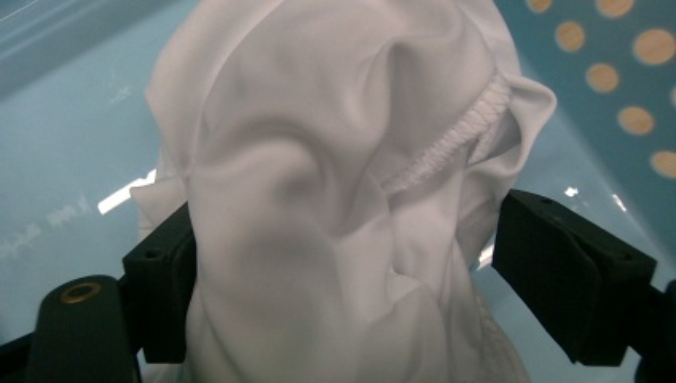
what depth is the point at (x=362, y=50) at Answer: 2.4 inches
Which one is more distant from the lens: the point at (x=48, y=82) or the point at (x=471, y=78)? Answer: the point at (x=48, y=82)
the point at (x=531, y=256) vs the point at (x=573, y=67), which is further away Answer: the point at (x=573, y=67)
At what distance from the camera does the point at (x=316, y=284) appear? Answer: 2.4 inches
